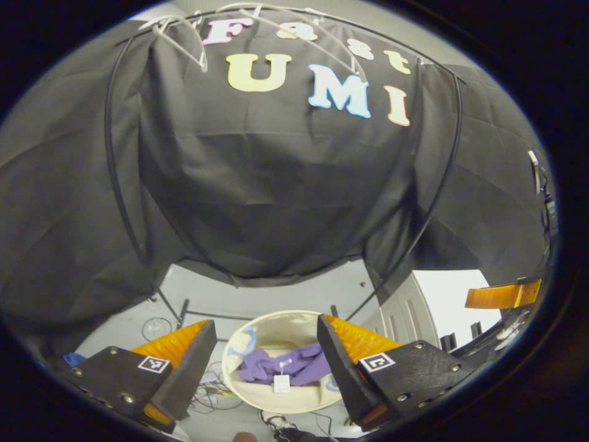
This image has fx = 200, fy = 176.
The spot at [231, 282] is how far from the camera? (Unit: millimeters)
1317 mm
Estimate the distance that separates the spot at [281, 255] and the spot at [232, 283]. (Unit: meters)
0.473 m
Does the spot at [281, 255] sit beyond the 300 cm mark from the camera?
no
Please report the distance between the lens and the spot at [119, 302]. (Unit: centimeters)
75.7 cm
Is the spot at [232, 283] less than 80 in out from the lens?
yes
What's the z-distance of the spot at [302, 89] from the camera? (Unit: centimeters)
70.3 cm
